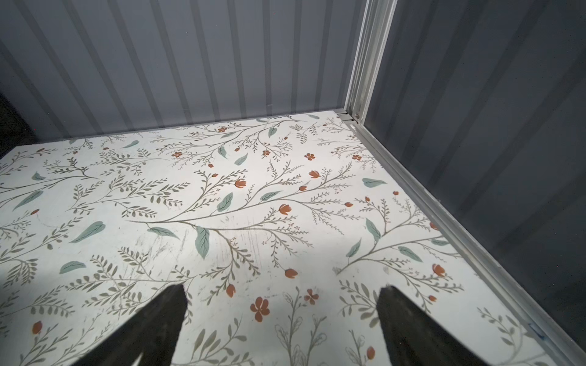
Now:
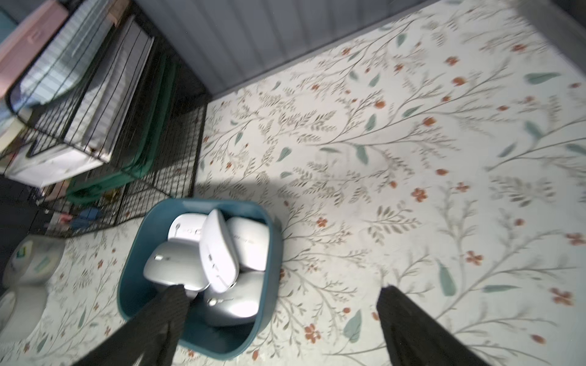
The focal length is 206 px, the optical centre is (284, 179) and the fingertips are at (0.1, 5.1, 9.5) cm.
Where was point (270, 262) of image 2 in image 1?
out of view
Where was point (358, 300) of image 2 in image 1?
out of view
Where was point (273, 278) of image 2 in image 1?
out of view
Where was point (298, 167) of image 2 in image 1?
[101, 255]
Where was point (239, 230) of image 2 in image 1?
out of view
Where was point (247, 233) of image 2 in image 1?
out of view
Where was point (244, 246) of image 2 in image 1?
out of view
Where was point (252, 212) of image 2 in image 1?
out of view
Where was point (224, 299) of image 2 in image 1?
out of view
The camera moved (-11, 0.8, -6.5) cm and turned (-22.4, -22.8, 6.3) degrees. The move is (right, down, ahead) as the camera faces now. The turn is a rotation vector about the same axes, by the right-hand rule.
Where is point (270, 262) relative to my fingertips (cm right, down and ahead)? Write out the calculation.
Match in image 1: out of view, so can't triangulate
Estimated depth ≈ 23.8 cm
Right of the camera ≈ -1.5 cm
Down from the camera ≈ 9.0 cm
From the fingertips = (right, down, depth) − fingertips = (-1.5, 9.0, 23.8) − (0.1, 5.1, 9.5) = (-1.6, 3.9, 14.3) cm
If I closed now, would that point be between the fingertips? no
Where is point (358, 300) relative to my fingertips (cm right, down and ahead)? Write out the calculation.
Match in image 1: out of view, so can't triangulate
Estimated depth ≈ 24.4 cm
Right of the camera ≈ 8.9 cm
Down from the camera ≈ 13.5 cm
From the fingertips = (right, down, depth) − fingertips = (8.9, 13.5, 24.4) − (0.1, 5.1, 9.5) = (8.8, 8.4, 14.9) cm
If I closed now, would that point be between the fingertips? no
